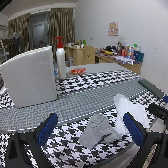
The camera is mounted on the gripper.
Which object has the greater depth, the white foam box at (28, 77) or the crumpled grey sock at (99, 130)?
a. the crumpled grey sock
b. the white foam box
b

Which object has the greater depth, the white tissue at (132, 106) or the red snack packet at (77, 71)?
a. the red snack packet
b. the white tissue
a

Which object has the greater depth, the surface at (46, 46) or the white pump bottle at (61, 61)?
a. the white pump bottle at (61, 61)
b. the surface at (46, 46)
b

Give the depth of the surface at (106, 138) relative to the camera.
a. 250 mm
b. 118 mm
b

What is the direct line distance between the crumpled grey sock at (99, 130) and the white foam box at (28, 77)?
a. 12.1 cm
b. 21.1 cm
b

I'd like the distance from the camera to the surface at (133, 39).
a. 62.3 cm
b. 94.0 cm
b

